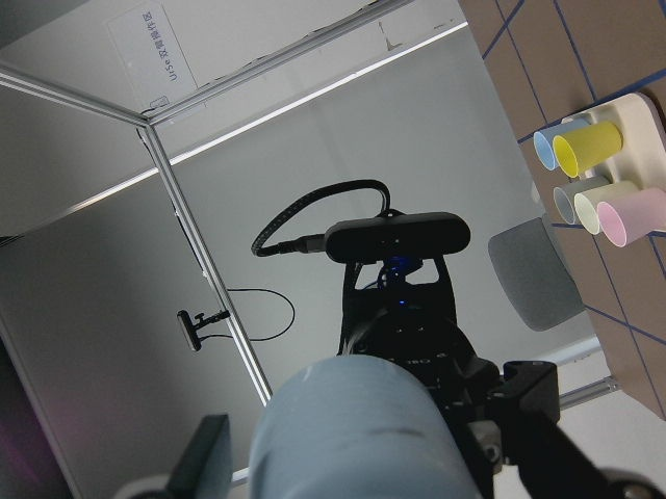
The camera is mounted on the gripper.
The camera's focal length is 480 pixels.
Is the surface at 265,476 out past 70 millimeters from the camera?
Yes
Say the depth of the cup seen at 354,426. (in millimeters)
126 millimeters
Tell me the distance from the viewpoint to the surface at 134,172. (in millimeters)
2535 millimeters
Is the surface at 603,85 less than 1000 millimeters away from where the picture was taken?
Yes
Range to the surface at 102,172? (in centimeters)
255.5 centimeters
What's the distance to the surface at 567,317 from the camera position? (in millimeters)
1852 millimeters
